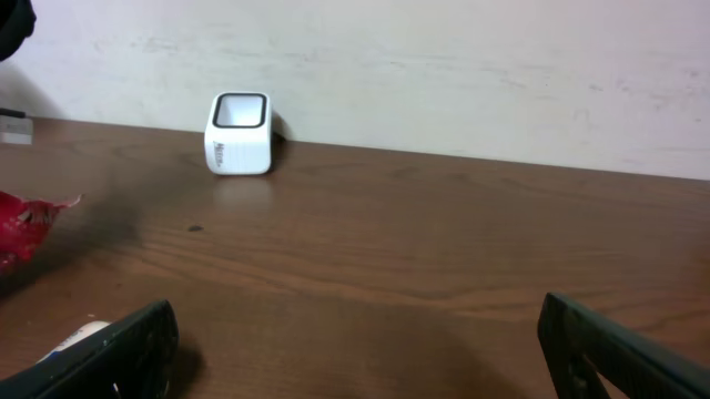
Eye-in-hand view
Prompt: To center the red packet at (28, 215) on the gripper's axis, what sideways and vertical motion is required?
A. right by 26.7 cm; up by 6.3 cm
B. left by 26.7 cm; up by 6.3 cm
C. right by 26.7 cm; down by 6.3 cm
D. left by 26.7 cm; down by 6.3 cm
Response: D

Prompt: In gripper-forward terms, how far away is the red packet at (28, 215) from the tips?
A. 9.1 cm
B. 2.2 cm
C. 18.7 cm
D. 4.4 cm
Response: C

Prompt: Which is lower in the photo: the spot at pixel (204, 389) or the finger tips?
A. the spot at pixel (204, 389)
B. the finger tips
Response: A

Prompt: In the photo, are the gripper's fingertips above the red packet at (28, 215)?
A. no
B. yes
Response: A

